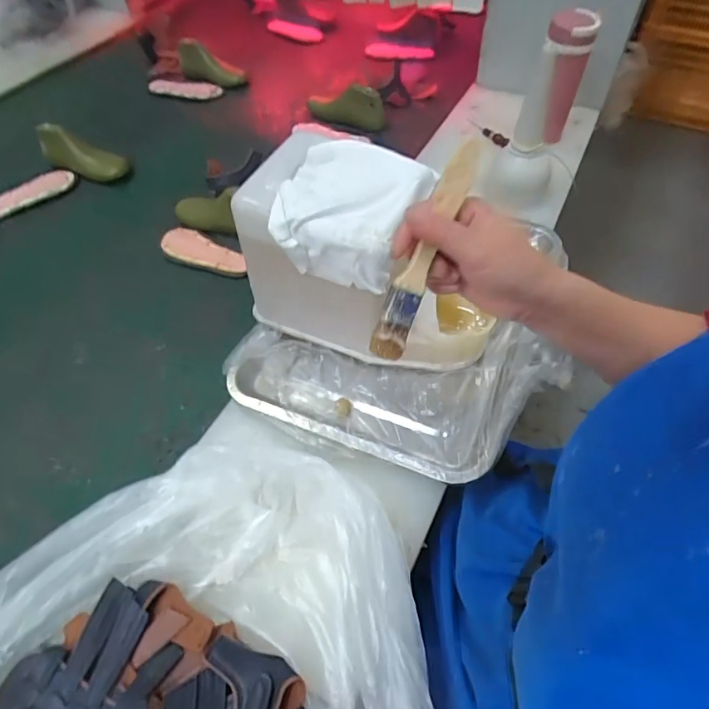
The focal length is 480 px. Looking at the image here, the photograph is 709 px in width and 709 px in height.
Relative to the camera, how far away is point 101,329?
65.0 cm

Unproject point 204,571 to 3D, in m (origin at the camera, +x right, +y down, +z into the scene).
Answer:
(-0.124, 0.181, 0.404)

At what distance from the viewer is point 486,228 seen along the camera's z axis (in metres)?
0.305

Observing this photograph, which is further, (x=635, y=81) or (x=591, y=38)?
(x=635, y=81)

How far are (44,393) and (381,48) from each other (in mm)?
976

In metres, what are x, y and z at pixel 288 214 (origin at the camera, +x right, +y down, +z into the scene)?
(-0.054, -0.118, 0.412)

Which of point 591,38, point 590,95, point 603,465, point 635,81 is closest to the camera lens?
point 603,465

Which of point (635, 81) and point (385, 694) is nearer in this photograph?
point (385, 694)

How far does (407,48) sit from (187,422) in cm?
99.2

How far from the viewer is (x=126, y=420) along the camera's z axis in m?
0.575

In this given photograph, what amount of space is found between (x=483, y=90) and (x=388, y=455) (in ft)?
2.549

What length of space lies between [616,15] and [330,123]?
496 mm

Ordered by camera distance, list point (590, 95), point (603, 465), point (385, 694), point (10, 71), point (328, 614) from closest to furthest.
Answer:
point (603, 465) < point (385, 694) < point (328, 614) < point (590, 95) < point (10, 71)

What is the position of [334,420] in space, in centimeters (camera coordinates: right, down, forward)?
(-1.9, 6.9, 49.0)

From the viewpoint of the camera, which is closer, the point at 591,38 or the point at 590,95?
the point at 591,38

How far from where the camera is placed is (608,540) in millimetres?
202

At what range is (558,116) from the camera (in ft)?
2.342

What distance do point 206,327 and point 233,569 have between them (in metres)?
0.324

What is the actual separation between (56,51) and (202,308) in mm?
907

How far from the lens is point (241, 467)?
0.404 meters

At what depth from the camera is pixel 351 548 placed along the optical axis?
350 mm

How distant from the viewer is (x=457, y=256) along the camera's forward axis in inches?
11.72

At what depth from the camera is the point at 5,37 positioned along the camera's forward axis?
1.073 m
